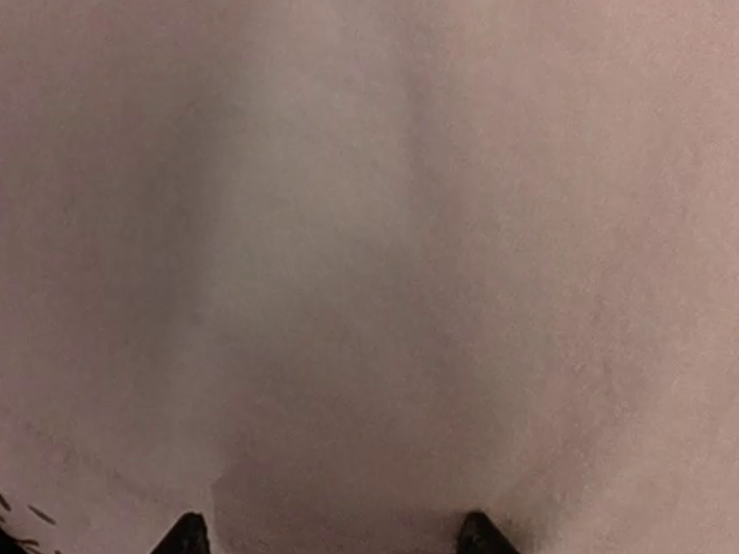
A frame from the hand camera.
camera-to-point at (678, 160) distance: 6 centimetres
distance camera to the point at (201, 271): 8 centimetres
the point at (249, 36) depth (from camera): 6 centimetres
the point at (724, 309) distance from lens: 7 centimetres
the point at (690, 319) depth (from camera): 7 centimetres
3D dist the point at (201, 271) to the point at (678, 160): 6 centimetres
